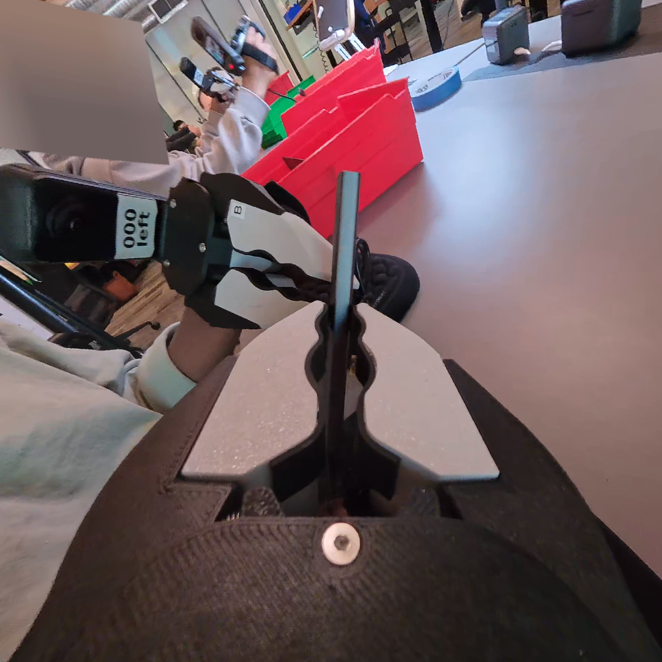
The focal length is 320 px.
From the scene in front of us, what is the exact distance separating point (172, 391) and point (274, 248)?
23.0 centimetres

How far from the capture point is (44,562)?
19.7cm

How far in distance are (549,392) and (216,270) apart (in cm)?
21.5

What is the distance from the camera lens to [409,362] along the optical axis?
3.70 inches

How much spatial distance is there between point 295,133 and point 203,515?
60.9 centimetres

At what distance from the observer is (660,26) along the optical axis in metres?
0.357

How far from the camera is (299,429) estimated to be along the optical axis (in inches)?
2.90

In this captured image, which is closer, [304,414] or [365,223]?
[304,414]

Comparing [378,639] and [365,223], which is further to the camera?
[365,223]

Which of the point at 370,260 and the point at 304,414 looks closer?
the point at 304,414

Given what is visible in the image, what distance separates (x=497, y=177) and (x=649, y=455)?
297 mm

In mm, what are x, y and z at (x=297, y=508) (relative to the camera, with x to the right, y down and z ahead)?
(-21, 112, 202)

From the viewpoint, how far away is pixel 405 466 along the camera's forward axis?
6.6 cm

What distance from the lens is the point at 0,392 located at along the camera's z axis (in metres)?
0.265

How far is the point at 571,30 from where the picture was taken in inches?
15.84

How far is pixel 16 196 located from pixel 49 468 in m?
0.202

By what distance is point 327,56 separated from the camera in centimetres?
427.3

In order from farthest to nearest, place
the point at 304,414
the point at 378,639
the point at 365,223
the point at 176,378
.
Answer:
the point at 365,223, the point at 176,378, the point at 304,414, the point at 378,639

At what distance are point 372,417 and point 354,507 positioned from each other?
128 mm

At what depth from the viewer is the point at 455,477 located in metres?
0.064

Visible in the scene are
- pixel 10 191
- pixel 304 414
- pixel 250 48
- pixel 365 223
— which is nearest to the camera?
pixel 304 414

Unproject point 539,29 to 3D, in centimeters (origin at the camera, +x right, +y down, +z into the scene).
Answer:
(37.8, -54.6, 55.2)

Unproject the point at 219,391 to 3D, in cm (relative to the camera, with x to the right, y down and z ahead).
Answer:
(-2.9, 1.6, 8.5)
